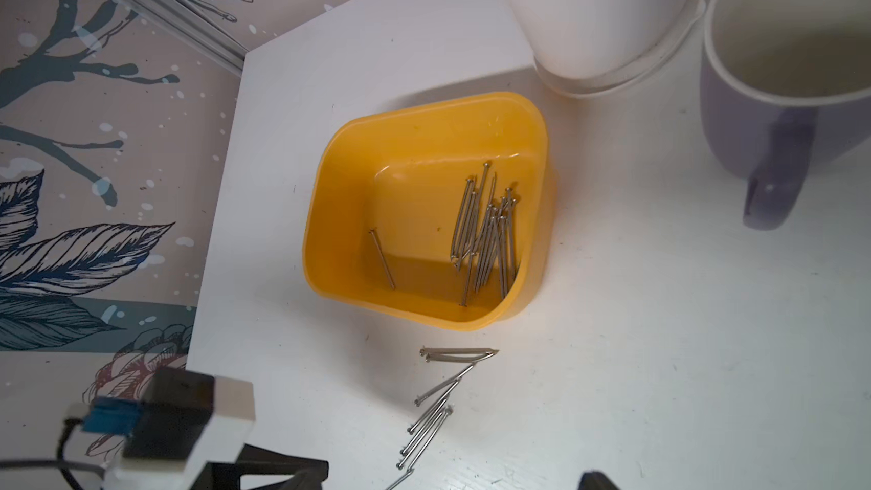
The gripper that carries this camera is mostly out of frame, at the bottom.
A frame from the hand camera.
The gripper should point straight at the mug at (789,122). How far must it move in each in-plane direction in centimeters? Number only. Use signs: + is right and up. (13.9, 8.3)
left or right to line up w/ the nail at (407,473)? left
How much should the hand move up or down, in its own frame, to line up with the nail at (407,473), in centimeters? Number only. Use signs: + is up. -20.0
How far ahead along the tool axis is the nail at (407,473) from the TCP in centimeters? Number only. 15.7
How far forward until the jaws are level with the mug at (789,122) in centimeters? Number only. 9.4
